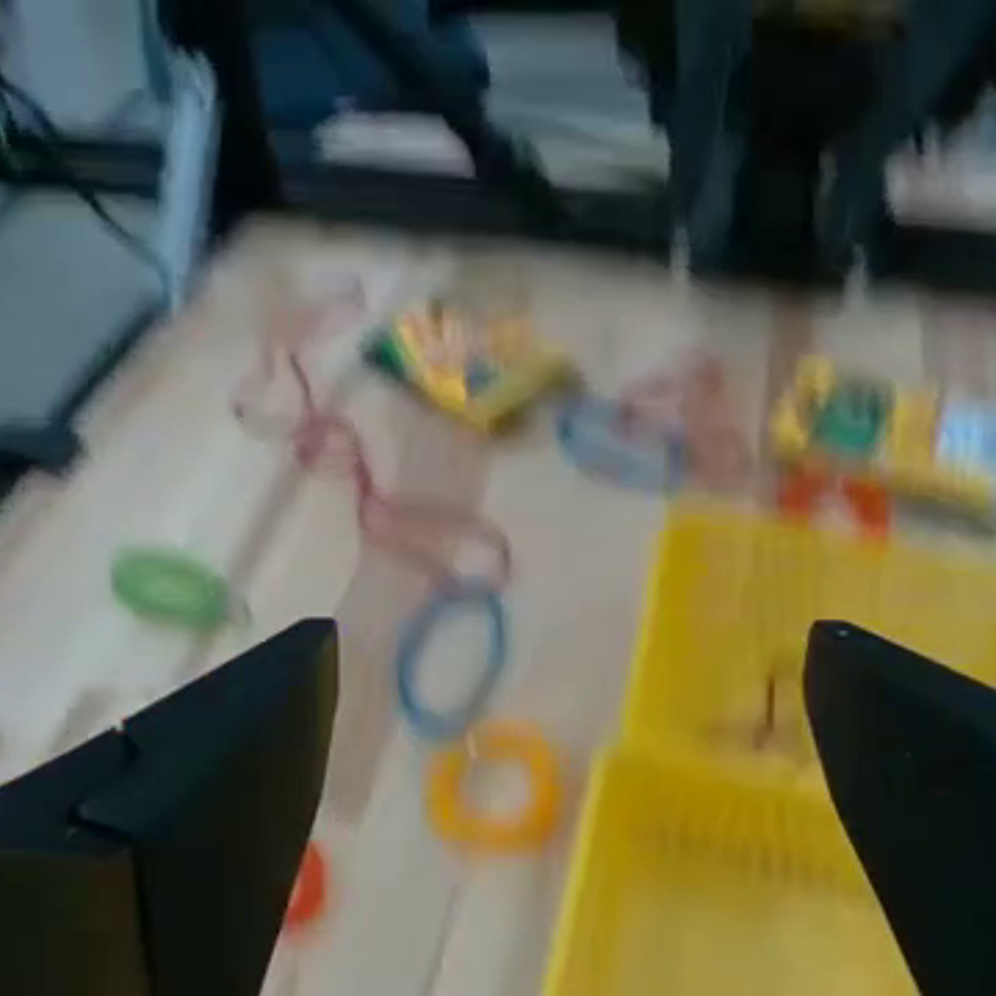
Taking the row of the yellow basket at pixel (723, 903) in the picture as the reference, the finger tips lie above it.
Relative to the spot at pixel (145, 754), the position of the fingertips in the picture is higher.
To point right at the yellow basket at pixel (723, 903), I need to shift 7.1 centimeters right and 18.4 centimeters down.
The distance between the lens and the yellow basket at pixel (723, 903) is 31.1 centimeters.
